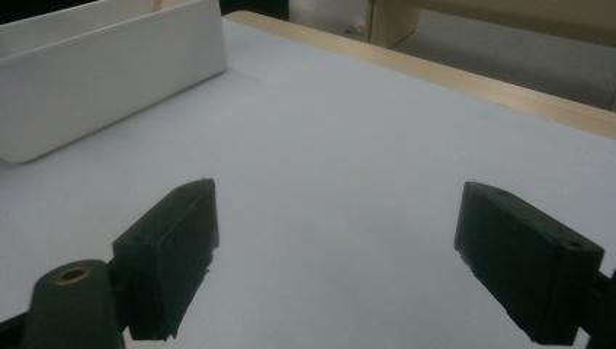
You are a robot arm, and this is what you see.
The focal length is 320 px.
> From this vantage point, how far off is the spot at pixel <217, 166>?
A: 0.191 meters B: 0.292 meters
B
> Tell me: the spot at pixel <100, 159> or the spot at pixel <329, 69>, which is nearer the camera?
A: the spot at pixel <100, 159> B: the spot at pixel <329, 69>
A
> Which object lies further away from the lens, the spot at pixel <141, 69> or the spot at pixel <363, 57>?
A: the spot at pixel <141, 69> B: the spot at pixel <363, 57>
B
